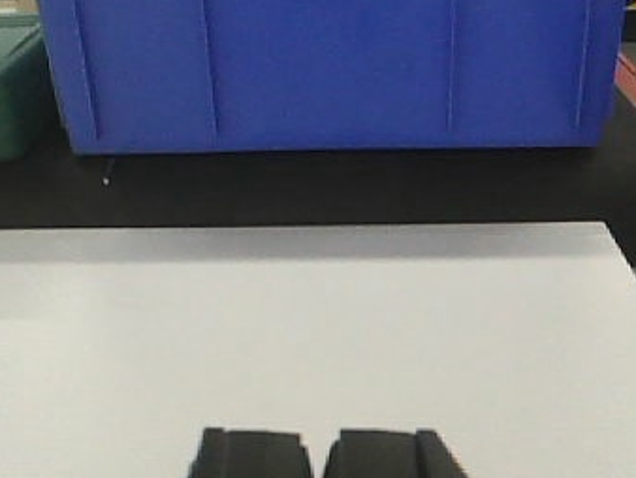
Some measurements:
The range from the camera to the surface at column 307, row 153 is 30.5 inches.
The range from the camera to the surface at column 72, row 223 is 29.6 inches.
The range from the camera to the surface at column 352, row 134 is 29.9 inches.
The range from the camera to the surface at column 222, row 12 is 28.4 inches.
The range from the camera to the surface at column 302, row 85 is 29.3 inches.
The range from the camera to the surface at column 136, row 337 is 23.2 inches.
